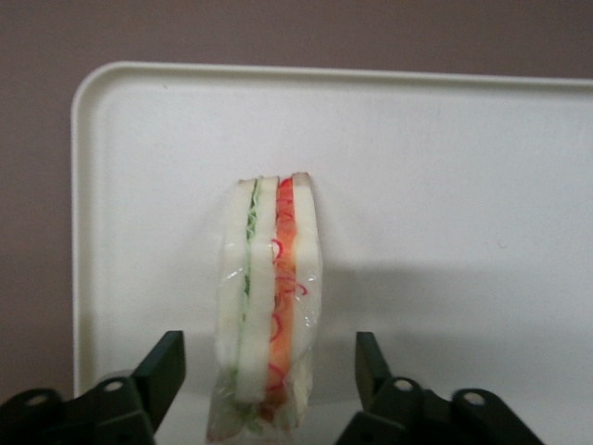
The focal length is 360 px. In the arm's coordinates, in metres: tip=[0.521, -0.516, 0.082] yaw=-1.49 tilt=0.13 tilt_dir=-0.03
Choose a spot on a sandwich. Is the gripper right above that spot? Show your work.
Sandwich: pixel (270, 307)
Where the gripper would land: (272, 342)
Error right in the image ≈ -0.001 m
Error up in the image ≈ 0.016 m
Image right, in the arm's axes = (cos(yaw), sin(yaw)) = (cos(-1.49), sin(-1.49)) = (0.081, -0.997)
Image up, in the arm's axes = (-sin(yaw), cos(yaw)) = (0.997, 0.081)
Move = error right · image right + error up · image up = -0.001 · (0.081, -0.997) + 0.016 · (0.997, 0.081) = (0.016, 0.002) m
New position = tip + move = (0.521, -0.516) + (0.016, 0.002) = (0.537, -0.514) m
Distance to move = √(0.016² + 0.002²) = 0.016 m
Lined up (within 0.02 m)? 0.016 < 0.02, so yes
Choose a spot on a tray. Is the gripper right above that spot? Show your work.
Tray: pixel (445, 167)
Where the gripper would land: (272, 342)
Error right in the image ≈ 0.111 m
Error up in the image ≈ 0.087 m
Image right, in the arm's axes = (cos(yaw), sin(yaw)) = (cos(-1.49), sin(-1.49)) = (0.081, -0.997)
Image up, in the arm's axes = (-sin(yaw), cos(yaw)) = (0.997, 0.081)
Move = error right · image right + error up · image up = 0.111 · (0.081, -0.997) + 0.087 · (0.997, 0.081) = (0.096, -0.104) m
New position = tip + move = (0.521, -0.516) + (0.096, -0.104) = (0.617, -0.620) m
Distance to move = √(0.096² + (-0.104)²) = 0.142 m
Lined up (within 0.02 m)? 0.142 ≥ 0.02, so no
